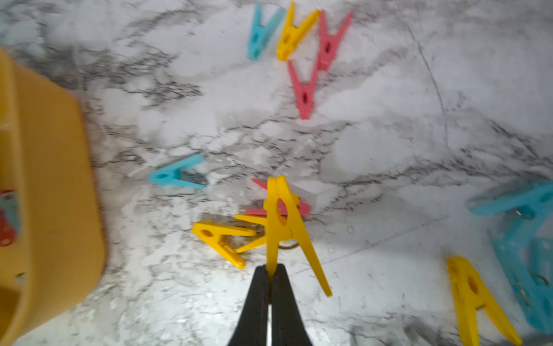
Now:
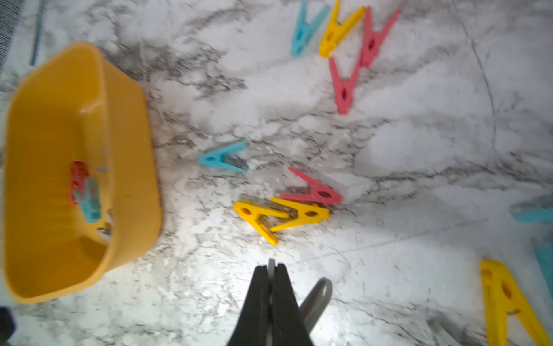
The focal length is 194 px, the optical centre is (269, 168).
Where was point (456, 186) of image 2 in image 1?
[418, 185]
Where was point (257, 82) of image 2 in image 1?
[213, 88]
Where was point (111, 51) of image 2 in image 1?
[36, 56]
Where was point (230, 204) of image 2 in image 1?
[189, 226]
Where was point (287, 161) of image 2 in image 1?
[250, 172]
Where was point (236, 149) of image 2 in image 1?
[192, 163]
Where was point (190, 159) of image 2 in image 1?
[139, 177]
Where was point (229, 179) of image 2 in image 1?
[187, 197]
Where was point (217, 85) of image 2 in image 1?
[168, 93]
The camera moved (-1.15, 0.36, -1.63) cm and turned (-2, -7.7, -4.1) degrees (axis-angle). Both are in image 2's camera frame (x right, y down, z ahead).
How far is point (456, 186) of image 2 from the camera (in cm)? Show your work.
Same point in image 1: (418, 185)
Lens distortion: small
Corrected for the turn = (418, 185) rotated by (2, 7.7, 4.1) degrees = (462, 193)
Disparity in y = 193 - 186 = 7 px, too small to triangulate
Depth ≈ 15.7 cm
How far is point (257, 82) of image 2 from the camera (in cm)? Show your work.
Same point in image 1: (213, 88)
Lens distortion: small, but non-square pixels can throw off triangulation
Depth ≈ 22.1 cm
